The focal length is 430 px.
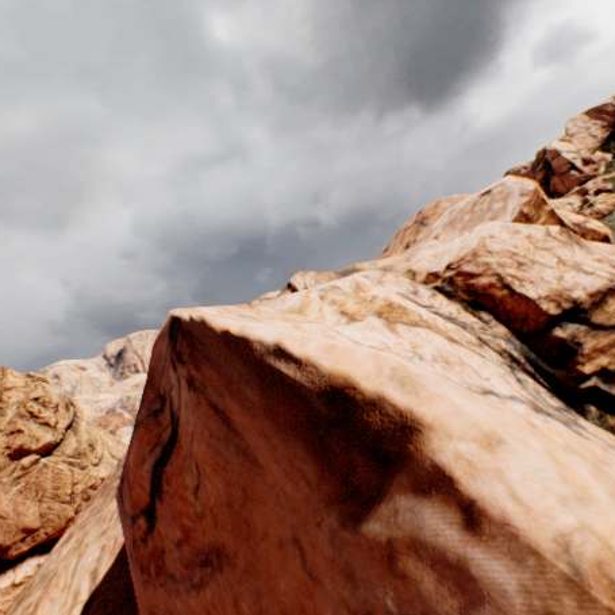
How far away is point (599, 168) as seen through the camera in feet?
238

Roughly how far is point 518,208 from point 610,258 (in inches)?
171

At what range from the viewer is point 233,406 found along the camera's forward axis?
4748mm

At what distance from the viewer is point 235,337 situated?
4488 millimetres

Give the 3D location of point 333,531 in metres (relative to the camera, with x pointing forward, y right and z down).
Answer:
(3.76, 0.23, 2.00)

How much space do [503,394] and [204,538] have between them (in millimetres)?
7593

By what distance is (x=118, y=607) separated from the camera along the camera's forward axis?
935 centimetres

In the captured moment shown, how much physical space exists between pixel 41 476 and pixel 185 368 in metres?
60.2

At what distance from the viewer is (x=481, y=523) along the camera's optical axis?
294 centimetres

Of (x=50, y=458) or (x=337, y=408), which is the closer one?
(x=337, y=408)

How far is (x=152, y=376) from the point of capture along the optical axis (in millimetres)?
7398

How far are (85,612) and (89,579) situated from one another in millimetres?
882

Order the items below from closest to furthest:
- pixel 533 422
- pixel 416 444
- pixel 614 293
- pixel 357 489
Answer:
1. pixel 416 444
2. pixel 357 489
3. pixel 533 422
4. pixel 614 293

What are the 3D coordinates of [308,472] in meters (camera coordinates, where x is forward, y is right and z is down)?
(4.03, 0.02, 1.57)

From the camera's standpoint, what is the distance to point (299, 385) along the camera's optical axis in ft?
13.1

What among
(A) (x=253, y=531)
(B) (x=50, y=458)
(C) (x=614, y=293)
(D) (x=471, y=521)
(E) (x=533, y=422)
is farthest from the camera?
(B) (x=50, y=458)

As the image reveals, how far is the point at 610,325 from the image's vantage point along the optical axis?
46.8 feet

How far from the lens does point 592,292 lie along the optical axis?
1441cm

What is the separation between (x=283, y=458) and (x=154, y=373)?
12.3 feet

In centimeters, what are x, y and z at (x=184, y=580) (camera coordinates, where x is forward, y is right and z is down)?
(583, -167, 375)

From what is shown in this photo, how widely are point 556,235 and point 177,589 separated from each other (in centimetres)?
1689

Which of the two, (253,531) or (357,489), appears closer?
(357,489)
